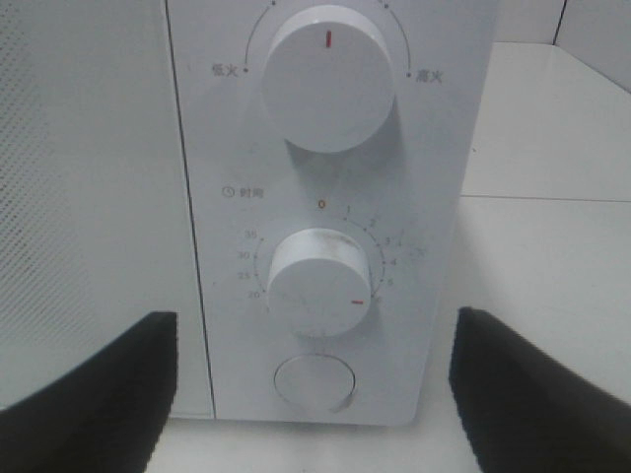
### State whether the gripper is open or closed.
The gripper is open.

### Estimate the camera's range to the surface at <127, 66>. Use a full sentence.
By my estimate, the surface at <127, 66> is 15.4 cm from the camera.

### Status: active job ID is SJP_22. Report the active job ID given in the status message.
The active job ID is SJP_22.

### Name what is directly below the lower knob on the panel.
A flat round button.

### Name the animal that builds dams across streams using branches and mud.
The beaver builds dams from branches and mud.

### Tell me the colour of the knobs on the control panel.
The knobs are white.

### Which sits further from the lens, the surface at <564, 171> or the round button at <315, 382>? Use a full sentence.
Measured from the camera, the farther of the round button at <315, 382> and the surface at <564, 171> is the surface at <564, 171>.

